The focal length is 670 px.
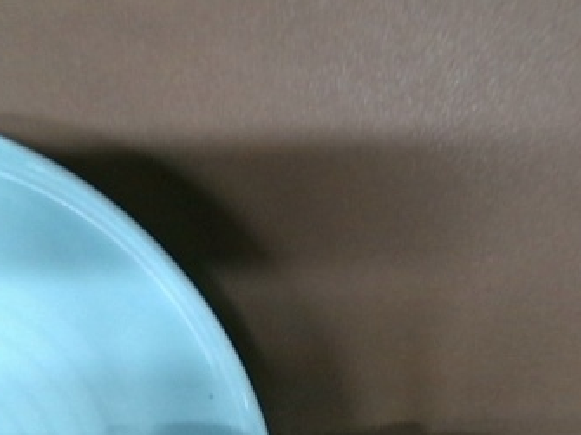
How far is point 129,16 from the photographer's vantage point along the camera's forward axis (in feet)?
0.526

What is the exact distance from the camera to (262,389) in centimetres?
17.0

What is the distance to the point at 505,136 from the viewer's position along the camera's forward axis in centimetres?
15.7

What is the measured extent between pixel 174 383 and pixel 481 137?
0.095 meters

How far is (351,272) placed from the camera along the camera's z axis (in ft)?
0.540

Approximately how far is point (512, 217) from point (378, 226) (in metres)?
0.032

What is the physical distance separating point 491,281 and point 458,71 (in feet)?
0.167

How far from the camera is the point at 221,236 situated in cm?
16.6

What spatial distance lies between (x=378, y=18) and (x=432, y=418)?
3.90 inches

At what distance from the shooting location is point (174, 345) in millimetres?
164

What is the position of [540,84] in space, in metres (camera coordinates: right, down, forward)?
(0.058, -0.031, 0.155)

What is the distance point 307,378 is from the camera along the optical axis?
0.169 meters

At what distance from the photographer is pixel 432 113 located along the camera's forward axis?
15.8cm

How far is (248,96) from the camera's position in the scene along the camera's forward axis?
6.32 inches

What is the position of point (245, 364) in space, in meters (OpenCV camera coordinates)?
(-0.011, 0.037, 0.170)

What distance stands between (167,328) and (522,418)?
3.58 inches

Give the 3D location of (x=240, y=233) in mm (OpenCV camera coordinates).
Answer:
(-12, 4, 166)

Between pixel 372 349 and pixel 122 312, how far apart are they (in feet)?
0.204
